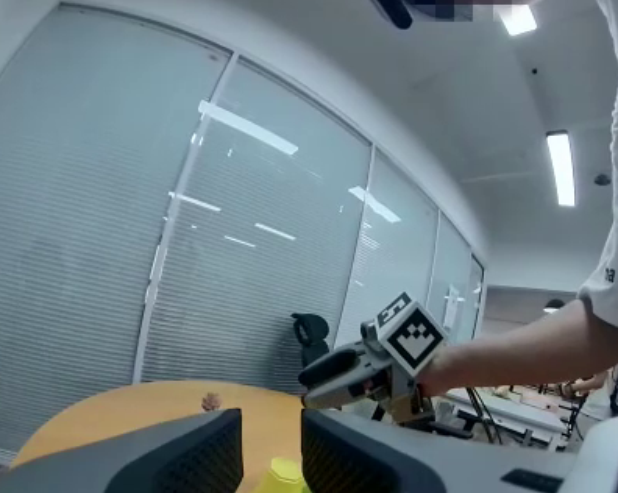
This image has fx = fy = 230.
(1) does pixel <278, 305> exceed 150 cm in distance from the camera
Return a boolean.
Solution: false
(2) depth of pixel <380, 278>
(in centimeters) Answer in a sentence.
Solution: In this image, the depth of pixel <380, 278> is roughly 165.2 cm.
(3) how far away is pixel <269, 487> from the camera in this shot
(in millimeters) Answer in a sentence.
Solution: The distance between the lens and pixel <269, 487> is 180 mm.
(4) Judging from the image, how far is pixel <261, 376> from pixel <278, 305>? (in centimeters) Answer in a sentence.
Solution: Measured point to point, pixel <261, 376> and pixel <278, 305> are 39.3 cm apart.
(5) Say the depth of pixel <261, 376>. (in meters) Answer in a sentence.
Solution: Pixel <261, 376> sits 1.067 m from the camera.
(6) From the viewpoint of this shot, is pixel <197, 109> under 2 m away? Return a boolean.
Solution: true
